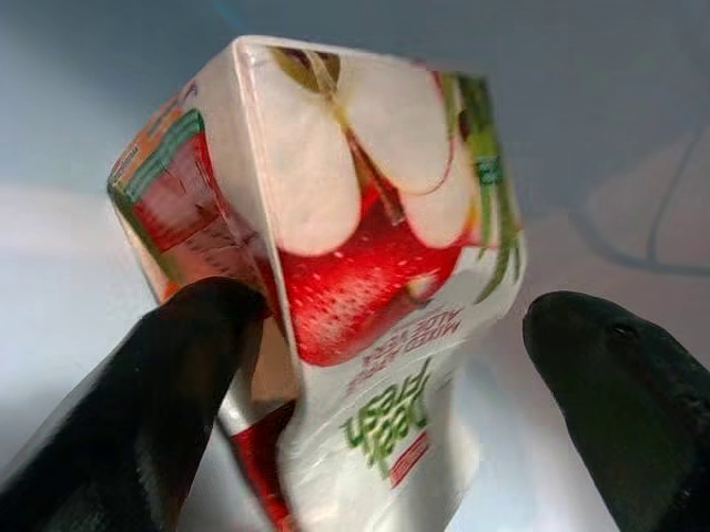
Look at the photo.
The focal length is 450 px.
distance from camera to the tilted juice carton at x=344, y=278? about 3.2 inches
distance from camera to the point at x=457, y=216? about 3.9 inches
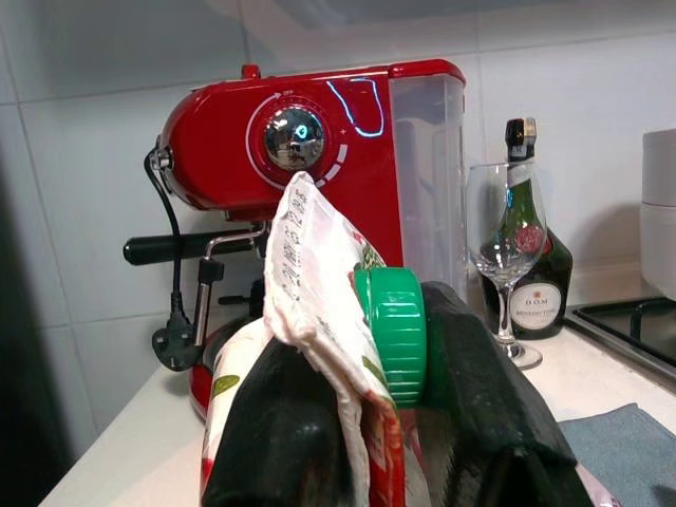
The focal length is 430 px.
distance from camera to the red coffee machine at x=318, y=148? about 12.5 inches
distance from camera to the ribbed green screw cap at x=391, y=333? about 2.9 inches
